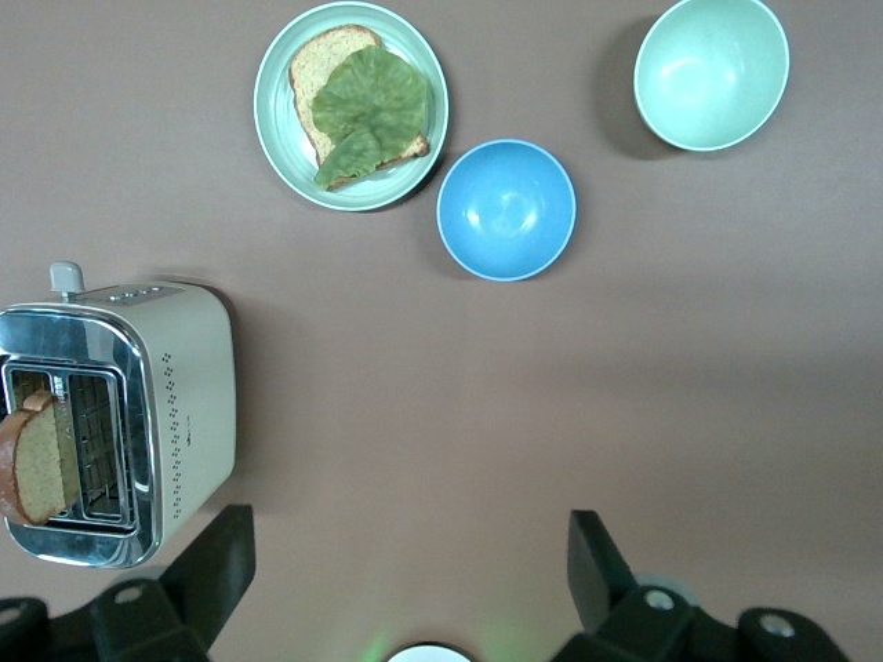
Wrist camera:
**Question:** For someone being photographed and looking back at this camera, is the toaster on their left or right?
(A) right
(B) left
**Answer:** (A) right

**Question:** If the gripper shifted slightly right, as seen from its camera, would its distance to the toaster become smaller or larger?
(A) smaller
(B) larger
**Answer:** (B) larger

